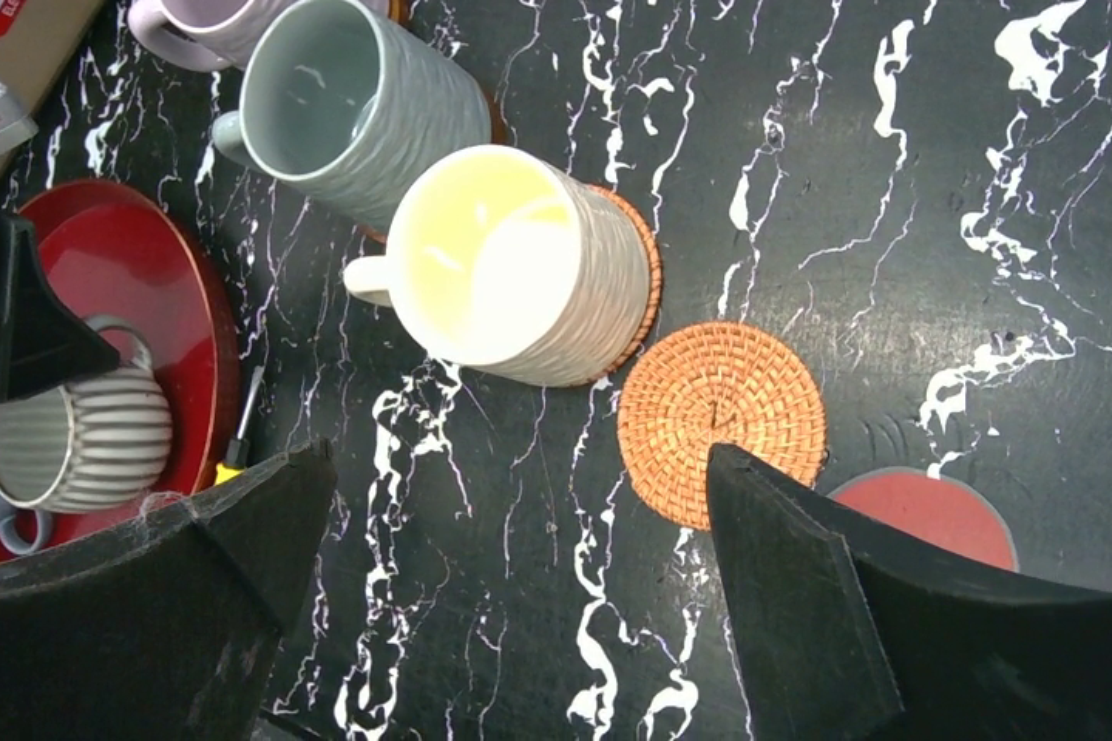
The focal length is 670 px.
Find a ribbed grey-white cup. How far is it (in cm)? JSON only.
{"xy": [337, 68], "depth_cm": 34.8}
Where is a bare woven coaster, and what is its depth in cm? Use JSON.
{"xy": [718, 386], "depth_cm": 31.7}
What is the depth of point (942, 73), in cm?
29.1
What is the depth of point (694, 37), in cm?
33.6
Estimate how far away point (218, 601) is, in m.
0.098
